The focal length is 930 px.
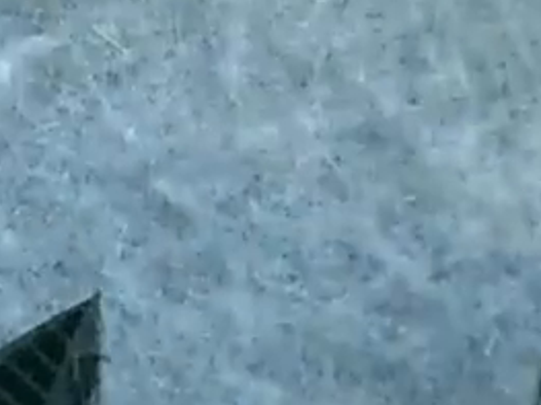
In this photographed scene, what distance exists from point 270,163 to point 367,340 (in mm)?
28

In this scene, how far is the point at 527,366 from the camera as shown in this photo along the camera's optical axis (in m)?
0.131

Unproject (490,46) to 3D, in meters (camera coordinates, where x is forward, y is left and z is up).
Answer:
(0.132, -0.029, 0.021)

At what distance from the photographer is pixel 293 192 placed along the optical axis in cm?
13.1

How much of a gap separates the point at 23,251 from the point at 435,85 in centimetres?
6.2

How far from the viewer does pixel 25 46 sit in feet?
0.433

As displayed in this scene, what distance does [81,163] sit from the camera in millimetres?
132

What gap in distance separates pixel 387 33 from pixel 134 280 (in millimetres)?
49

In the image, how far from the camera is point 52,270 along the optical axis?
0.131 metres

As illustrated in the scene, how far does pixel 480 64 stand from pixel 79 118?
5.6cm

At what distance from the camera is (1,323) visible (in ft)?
0.430

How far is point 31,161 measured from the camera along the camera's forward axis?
0.132 meters

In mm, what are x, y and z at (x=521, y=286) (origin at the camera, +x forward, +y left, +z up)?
(131, -33, -11)

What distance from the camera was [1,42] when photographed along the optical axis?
13.2cm

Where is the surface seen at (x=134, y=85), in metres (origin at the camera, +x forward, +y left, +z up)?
(0.132, 0.019, 0.017)

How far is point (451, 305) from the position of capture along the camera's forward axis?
13.1 centimetres
